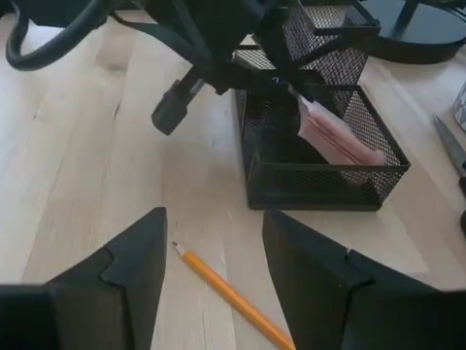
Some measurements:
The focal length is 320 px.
How much reach is still needed along the approach axis to get level with the orange pencil at 224,288?
Answer: About 0.070 m
In the image, to point at the orange pencil at 224,288, up or down for the end effector?
Answer: Down
In which direction and by how much should the end effector translate sideways to align with the orange pencil at 224,288?
Answer: 0.014 m to the right
